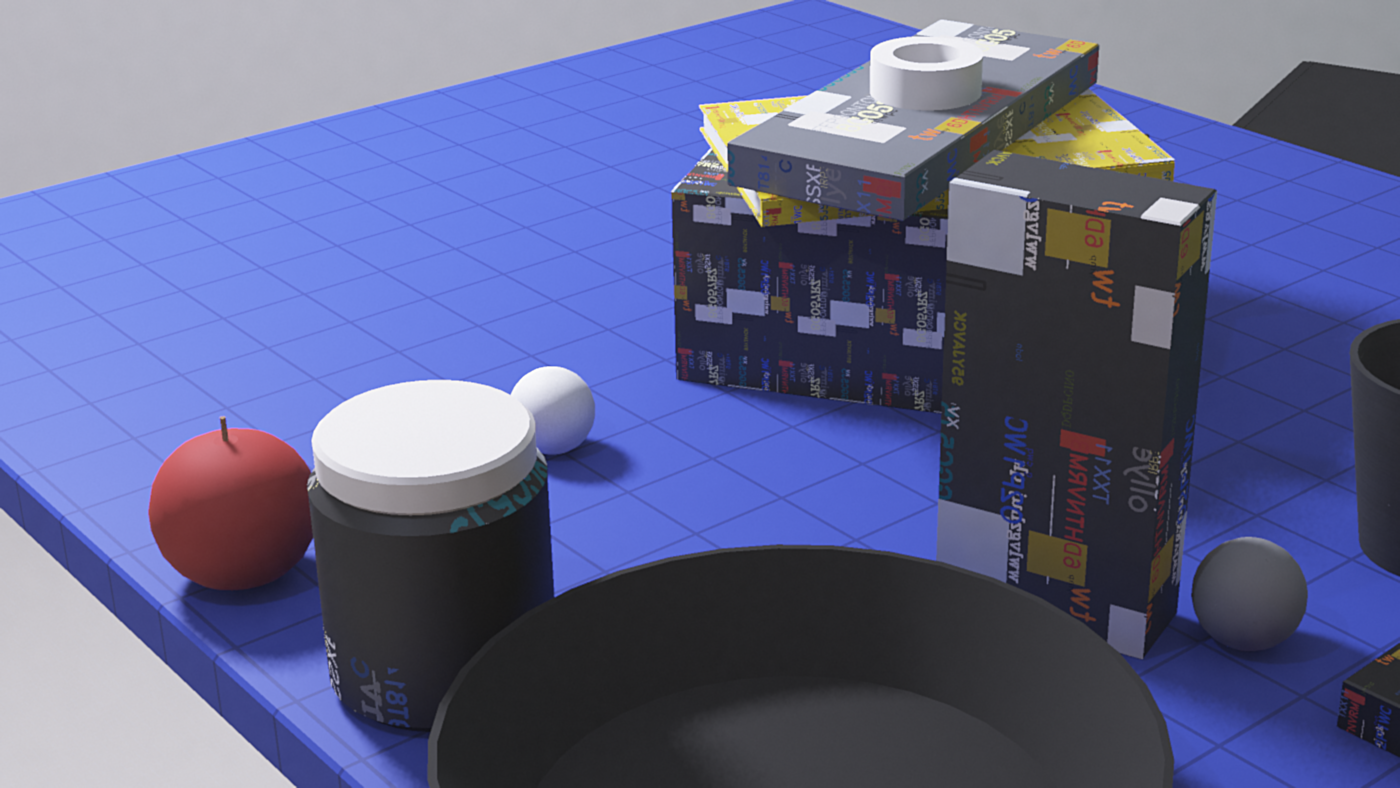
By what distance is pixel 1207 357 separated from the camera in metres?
1.042

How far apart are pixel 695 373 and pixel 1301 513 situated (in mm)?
290

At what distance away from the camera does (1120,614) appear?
31.61 inches

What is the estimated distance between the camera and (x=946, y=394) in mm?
805

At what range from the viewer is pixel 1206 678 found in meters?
0.795

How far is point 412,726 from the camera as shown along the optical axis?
0.766m

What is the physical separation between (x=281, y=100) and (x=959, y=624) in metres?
2.832

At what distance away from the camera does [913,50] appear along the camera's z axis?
1.006 meters

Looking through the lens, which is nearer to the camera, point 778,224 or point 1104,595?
point 1104,595

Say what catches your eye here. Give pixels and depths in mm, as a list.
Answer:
- box [1073,385]: 774 mm

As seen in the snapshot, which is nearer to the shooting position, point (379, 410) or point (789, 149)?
point (379, 410)

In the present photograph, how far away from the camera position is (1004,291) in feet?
2.540

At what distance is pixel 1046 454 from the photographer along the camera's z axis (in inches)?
31.19

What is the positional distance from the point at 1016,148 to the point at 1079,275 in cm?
24.6

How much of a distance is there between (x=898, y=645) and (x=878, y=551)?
36 mm

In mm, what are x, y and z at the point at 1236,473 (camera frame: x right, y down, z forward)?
(236, 35, 936)

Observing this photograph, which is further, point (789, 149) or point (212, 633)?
point (789, 149)

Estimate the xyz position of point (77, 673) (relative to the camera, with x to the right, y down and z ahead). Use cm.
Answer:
(-73.5, 33.0, 251.7)
